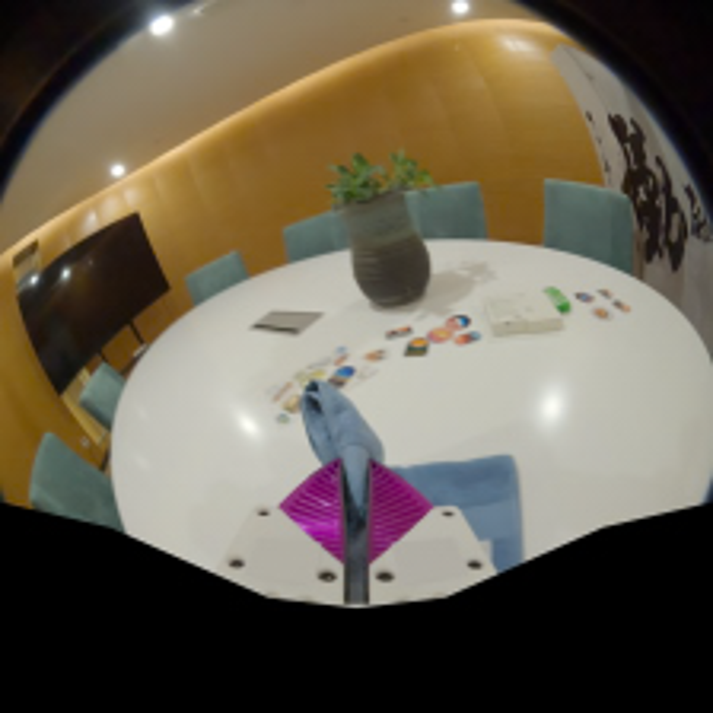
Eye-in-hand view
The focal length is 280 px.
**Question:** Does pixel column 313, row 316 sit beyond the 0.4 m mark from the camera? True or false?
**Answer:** True

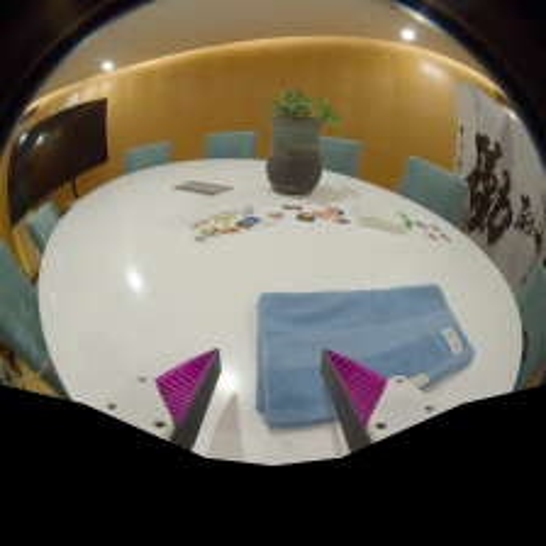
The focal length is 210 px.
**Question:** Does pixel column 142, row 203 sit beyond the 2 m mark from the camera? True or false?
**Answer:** False

